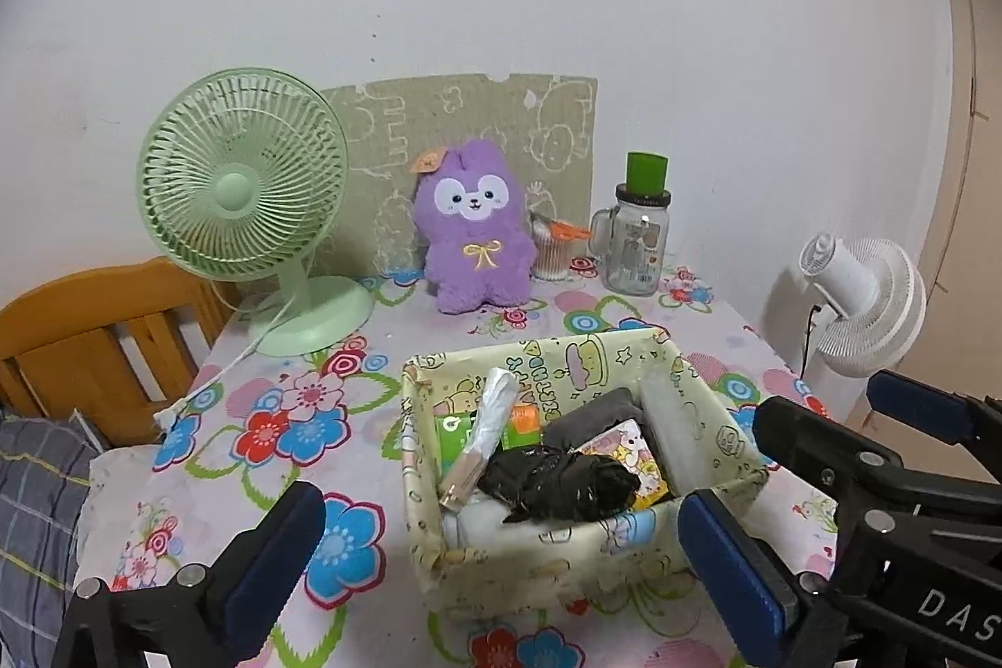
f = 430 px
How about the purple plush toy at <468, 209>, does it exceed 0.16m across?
no
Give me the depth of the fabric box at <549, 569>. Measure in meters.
about 0.181m
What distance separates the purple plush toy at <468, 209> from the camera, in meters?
about 0.479m
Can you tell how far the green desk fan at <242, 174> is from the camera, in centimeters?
about 29.1cm
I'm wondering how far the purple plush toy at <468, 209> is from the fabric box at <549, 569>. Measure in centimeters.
about 41.1cm
